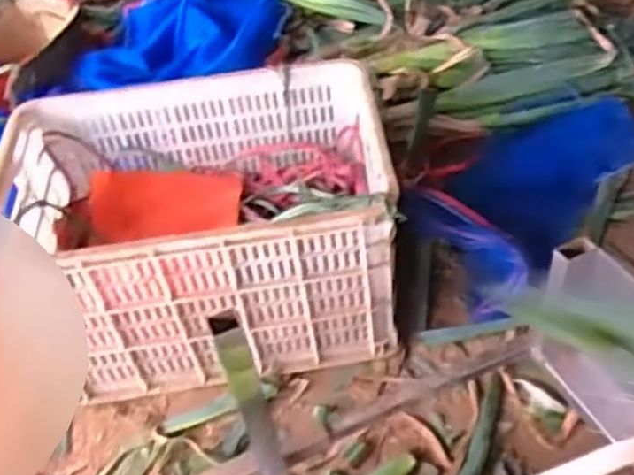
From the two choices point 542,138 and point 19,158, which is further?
point 542,138

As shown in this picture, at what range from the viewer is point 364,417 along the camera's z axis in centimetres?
76.4

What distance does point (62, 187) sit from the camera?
1.11 meters

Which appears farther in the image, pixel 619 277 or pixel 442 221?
pixel 442 221

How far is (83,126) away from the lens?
108.1cm

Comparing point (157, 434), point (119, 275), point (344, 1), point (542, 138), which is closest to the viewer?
point (119, 275)

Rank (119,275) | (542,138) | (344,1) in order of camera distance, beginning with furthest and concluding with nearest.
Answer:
(344,1), (542,138), (119,275)

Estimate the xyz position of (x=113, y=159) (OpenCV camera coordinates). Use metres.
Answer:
(-0.313, -0.121, 1.114)

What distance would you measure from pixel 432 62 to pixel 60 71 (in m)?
0.76

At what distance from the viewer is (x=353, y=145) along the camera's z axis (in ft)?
3.65

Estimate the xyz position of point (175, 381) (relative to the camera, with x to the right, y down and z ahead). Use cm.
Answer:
(-19.9, 20.4, 101.2)

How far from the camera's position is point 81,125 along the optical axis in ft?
3.54

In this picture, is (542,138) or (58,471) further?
(542,138)

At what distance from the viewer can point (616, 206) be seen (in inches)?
46.28

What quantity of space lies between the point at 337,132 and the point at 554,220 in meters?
0.44

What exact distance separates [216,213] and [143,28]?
652 mm

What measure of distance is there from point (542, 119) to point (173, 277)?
78.9 cm

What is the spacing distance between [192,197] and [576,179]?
0.69m

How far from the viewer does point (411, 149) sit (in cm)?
128.9

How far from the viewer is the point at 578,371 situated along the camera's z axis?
0.75 meters

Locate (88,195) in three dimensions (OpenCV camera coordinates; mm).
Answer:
(-359, -66, 1137)

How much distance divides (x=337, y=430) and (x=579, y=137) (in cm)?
80.1

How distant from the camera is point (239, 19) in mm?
1438
